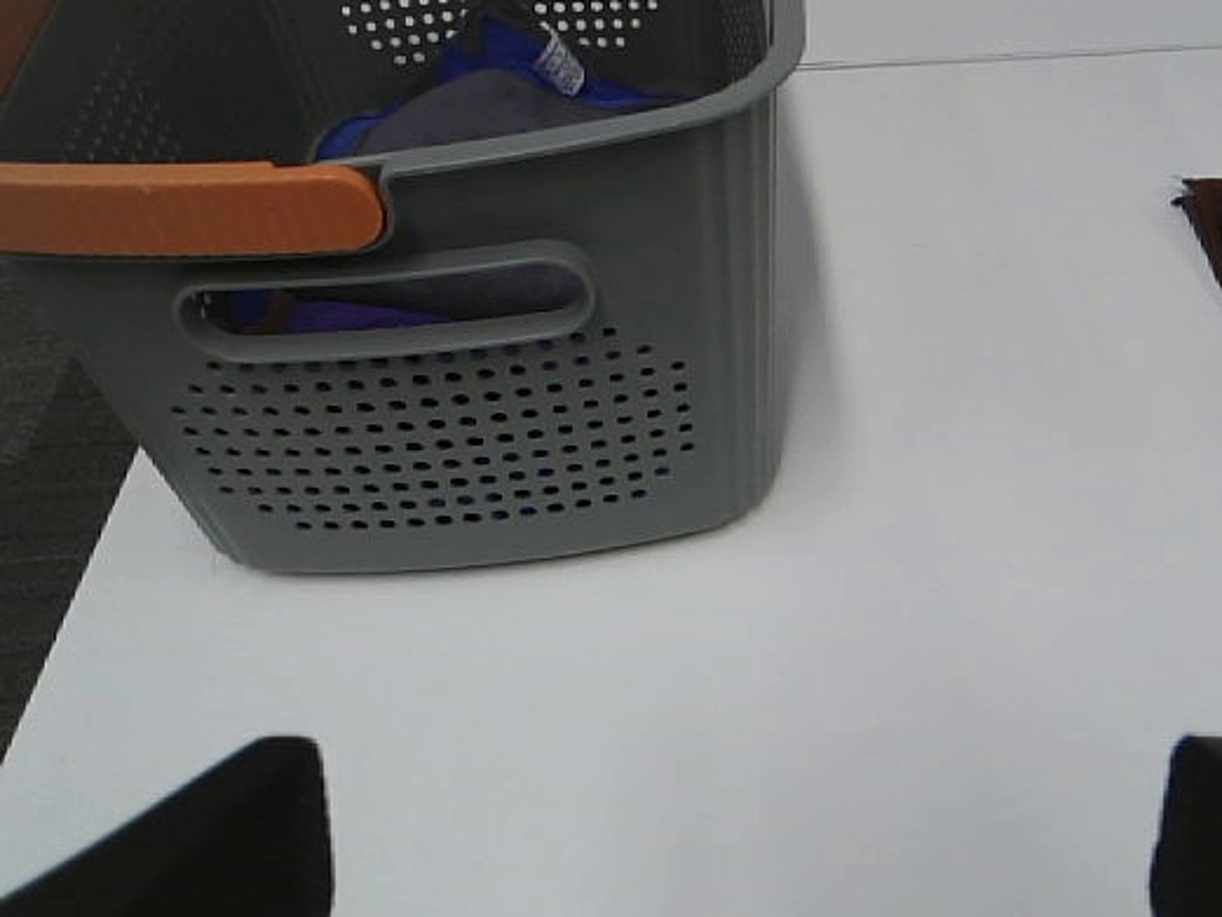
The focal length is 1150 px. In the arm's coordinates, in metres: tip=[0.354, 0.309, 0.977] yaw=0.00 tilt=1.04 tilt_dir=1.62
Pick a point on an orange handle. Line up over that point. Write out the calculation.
Orange handle: at (188, 207)
Going straight down, the gripper lands: below the picture
Gap right in the picture ≈ -0.150 m
Gap up in the picture ≈ 0.203 m
Picture right, in the arm's axes = (cos(yaw), sin(yaw)) = (cos(0.00), sin(0.00)) = (1.000, 0.000)
Picture up, in the arm's axes = (-sin(yaw), cos(yaw)) = (0.000, 1.000)
Move = gap right * picture right + gap up * picture up = -0.150 * (1.000, 0.000) + 0.203 * (0.000, 1.000) = (-0.150, 0.203) m
Target = tip + move = (0.354, 0.309) + (-0.150, 0.203) = (0.204, 0.512) m
Length of the move = sqrt((-0.150)^2 + 0.203^2) = 0.252 m
Lined up before the move (within 0.02 m)? 0.252 >= 0.02, so no
